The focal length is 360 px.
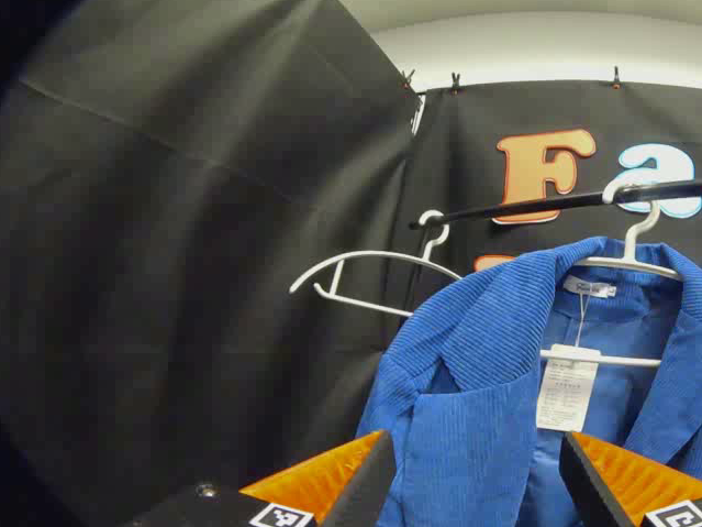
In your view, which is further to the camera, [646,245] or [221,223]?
[221,223]

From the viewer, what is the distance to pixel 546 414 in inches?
9.98

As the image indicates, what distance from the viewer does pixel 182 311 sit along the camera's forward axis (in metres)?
0.602

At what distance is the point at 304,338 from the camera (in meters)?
0.834

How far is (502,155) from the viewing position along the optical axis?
0.872m

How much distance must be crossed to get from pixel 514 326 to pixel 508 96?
1004 mm

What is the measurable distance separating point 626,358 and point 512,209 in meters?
0.252

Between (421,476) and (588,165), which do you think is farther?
(588,165)

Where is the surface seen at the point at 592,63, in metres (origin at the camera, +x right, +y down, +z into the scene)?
(1.054, -1.167, 1.156)

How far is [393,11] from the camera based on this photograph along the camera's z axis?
1740 millimetres

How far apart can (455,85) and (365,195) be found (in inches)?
23.35

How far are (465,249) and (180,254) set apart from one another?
2.235ft

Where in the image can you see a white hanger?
[630,248]

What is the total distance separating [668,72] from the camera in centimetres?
89.1

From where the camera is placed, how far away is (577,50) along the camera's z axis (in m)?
1.217

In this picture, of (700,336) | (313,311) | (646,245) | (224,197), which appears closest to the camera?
(700,336)

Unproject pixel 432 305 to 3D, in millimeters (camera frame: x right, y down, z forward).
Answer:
(74, 44, 317)

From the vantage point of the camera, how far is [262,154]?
2.330ft
